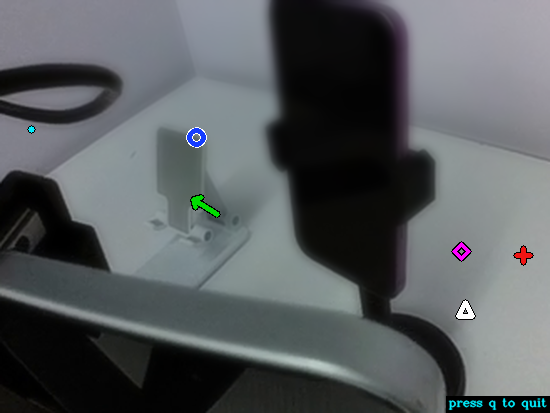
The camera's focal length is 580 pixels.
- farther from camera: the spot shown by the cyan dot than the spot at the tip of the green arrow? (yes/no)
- yes
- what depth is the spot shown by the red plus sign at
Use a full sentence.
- In this image, the depth of the spot shown by the red plus sign is roughly 45.6 centimeters.
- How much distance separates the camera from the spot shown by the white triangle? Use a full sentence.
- Measured from the camera, the spot shown by the white triangle is 42.6 centimeters away.
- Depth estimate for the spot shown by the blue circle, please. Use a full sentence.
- The estimated depth of the spot shown by the blue circle from the camera is 46.9 centimeters.
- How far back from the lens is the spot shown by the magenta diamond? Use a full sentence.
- From the viewpoint of this photo, the spot shown by the magenta diamond is 47.6 centimeters away.
